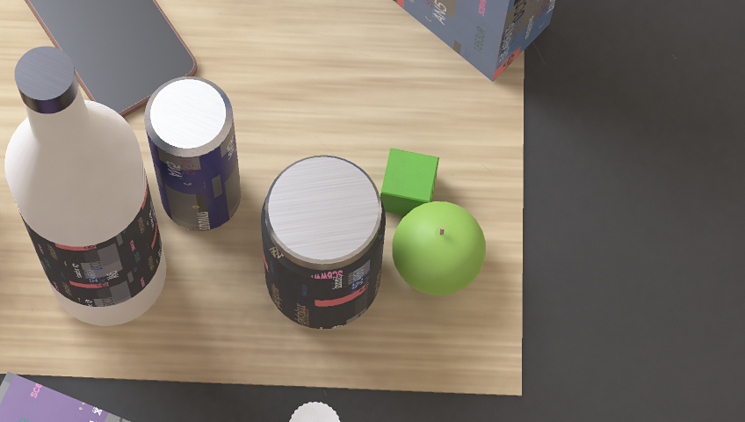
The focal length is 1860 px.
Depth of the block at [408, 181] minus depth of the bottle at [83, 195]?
194 mm
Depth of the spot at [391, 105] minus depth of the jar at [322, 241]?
170 mm
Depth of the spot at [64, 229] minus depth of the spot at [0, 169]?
-202 mm
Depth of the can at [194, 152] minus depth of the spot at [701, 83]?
-173 mm
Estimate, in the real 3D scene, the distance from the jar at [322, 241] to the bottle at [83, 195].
153 mm
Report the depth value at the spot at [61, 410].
1166 mm
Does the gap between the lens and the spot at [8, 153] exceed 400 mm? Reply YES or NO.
YES
